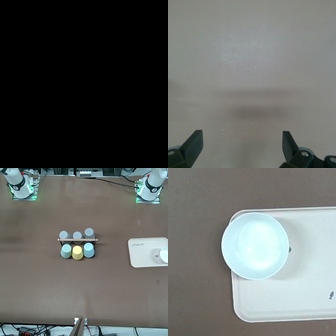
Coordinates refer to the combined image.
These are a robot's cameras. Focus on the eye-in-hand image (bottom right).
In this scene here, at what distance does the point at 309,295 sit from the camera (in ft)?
2.02

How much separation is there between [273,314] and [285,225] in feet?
0.58

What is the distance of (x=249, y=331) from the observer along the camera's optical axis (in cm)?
63.6

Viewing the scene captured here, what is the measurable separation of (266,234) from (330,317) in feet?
0.68

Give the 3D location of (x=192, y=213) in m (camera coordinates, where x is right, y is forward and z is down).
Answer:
(-0.112, 0.627, -0.073)

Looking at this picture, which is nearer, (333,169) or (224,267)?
(333,169)

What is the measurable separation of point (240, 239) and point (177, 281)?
15.4 centimetres

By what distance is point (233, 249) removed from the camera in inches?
23.19

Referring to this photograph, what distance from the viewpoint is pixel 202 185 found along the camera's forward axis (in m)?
0.62

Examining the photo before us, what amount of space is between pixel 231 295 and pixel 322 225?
22.4 cm

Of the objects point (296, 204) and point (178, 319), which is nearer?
point (296, 204)

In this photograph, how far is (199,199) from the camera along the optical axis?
0.62 metres

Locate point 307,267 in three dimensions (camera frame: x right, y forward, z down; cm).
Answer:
(10.7, 61.2, 3.0)

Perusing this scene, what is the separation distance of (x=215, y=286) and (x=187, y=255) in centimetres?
8.1

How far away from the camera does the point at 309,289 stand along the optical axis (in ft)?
2.02

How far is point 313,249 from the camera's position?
60.8 centimetres

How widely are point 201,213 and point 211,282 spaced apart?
0.440 feet

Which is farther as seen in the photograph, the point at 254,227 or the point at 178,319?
the point at 178,319

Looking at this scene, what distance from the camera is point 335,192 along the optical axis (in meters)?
0.59

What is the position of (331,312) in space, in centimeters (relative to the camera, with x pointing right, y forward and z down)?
(15.8, 61.4, 12.1)

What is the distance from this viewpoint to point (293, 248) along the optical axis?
24.09 inches
